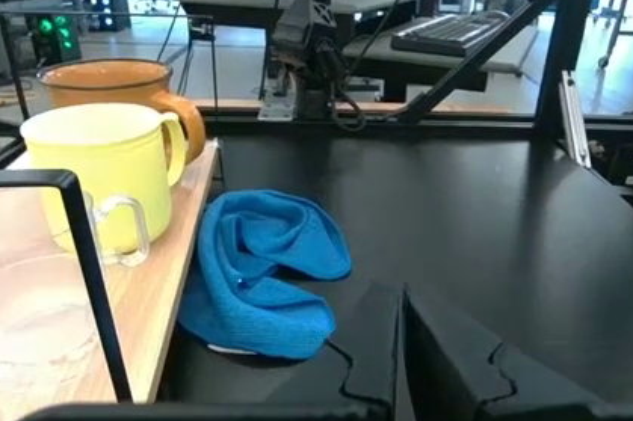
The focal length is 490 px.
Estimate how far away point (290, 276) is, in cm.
40.7
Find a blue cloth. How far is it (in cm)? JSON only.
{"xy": [268, 231], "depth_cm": 44.6}
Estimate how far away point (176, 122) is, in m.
0.390
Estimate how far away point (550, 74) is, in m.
0.708
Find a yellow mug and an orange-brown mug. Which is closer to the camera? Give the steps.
Yellow mug: pixel (97, 139), depth ≈ 30.3 cm
Orange-brown mug: pixel (94, 80), depth ≈ 40.8 cm
Compare the depths: 30.3 < 40.8
Answer: yellow mug
